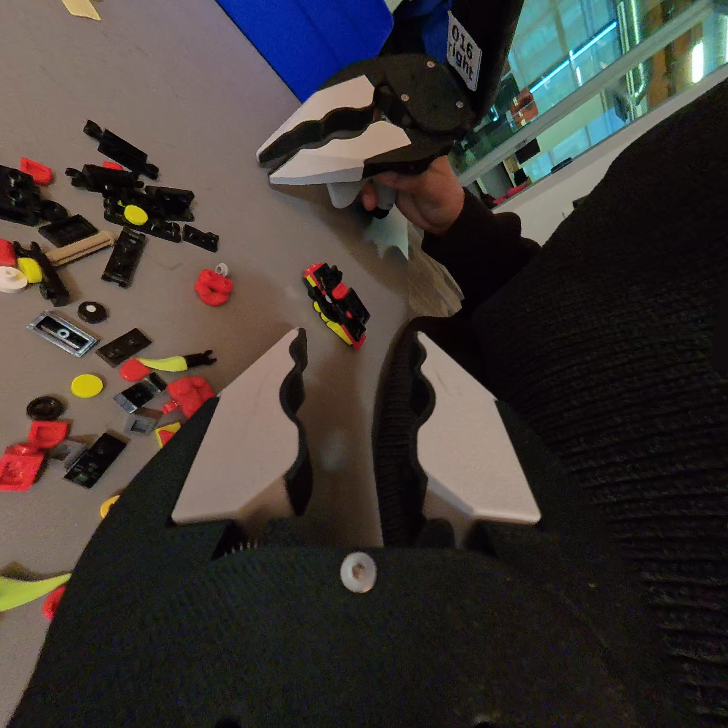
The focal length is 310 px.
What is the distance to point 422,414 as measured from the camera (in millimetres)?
99

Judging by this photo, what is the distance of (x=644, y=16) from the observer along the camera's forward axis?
3284 mm

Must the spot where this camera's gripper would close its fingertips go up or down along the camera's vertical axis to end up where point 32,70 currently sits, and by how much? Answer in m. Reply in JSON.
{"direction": "up", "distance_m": 0.107}

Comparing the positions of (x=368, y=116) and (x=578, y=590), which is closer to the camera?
(x=578, y=590)

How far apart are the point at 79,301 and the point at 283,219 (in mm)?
141

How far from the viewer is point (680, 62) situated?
10.035 ft

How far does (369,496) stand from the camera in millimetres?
192

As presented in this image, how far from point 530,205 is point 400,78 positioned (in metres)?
3.051

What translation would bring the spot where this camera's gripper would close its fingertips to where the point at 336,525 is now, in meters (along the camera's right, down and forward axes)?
(-0.015, 0.103, 0.014)

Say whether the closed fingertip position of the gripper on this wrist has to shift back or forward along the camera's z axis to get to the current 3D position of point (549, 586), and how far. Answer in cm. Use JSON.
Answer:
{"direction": "back", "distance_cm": 10.1}

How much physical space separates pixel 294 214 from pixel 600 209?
211mm

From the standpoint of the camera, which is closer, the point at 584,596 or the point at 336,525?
the point at 584,596

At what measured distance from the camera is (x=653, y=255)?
15.7 cm

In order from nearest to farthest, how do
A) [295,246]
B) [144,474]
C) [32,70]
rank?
[144,474] → [32,70] → [295,246]

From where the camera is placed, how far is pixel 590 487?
12.8cm

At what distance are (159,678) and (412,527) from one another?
0.159m

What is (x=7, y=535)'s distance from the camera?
8.3cm

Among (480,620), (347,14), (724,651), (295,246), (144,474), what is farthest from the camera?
(347,14)

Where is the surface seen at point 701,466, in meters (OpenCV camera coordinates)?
(0.120, 0.036, 0.108)

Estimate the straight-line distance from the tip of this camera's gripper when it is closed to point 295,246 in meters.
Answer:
0.109

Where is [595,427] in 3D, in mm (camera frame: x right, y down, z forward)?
(102, 28, 135)

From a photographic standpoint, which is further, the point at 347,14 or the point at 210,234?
the point at 347,14

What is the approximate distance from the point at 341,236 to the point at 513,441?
0.799 feet

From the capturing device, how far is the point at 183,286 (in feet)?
0.477

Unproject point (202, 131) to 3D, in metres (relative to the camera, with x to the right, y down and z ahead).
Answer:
(-0.099, -0.143, 0.187)

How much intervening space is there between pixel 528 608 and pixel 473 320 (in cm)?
22.3

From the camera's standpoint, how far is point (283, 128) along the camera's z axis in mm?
205
